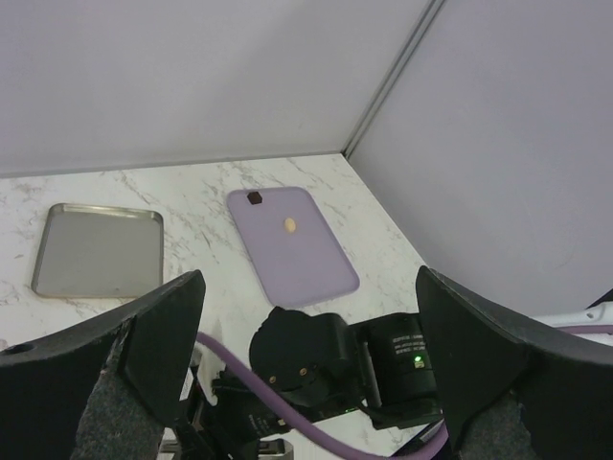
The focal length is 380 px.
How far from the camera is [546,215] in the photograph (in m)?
0.776

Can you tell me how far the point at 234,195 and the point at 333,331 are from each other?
63.3 cm

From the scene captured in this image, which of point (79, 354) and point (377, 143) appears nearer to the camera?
point (79, 354)

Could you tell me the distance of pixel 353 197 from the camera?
101.9 cm

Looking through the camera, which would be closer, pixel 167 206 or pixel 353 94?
pixel 167 206

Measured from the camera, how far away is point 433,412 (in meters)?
0.278

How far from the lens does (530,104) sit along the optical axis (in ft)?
2.501

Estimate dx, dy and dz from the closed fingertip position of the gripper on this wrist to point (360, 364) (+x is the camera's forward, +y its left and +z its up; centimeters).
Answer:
(14.2, -4.0, -8.5)

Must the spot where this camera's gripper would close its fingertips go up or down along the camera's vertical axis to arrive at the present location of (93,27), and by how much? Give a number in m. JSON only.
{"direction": "up", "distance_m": 0.326}

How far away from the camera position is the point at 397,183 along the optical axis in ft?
3.459

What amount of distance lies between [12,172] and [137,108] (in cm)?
24.6

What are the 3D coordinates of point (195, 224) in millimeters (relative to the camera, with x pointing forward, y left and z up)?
(751, 233, 14)

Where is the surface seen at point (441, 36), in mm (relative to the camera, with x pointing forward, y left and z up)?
(879, -306, 462)

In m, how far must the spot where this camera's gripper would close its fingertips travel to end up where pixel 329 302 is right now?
0.628

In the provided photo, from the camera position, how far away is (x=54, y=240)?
2.018 feet

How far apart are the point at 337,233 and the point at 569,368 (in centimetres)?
84.1

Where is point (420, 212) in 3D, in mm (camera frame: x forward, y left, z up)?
(1014, -292, 53)

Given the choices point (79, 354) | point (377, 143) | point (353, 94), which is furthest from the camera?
point (377, 143)

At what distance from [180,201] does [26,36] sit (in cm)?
35.2

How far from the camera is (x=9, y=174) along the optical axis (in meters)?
0.663

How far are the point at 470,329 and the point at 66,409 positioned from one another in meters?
0.091

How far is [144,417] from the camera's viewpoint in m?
0.097

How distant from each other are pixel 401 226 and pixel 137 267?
0.706m

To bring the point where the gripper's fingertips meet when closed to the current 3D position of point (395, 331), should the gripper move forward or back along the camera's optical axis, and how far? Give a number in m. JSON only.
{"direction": "forward", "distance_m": 0.158}

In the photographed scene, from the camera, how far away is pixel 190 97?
0.736 m

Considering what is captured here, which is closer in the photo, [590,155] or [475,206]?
[590,155]

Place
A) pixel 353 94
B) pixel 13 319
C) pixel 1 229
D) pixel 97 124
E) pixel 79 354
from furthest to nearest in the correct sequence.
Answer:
pixel 353 94 > pixel 97 124 > pixel 1 229 > pixel 13 319 > pixel 79 354
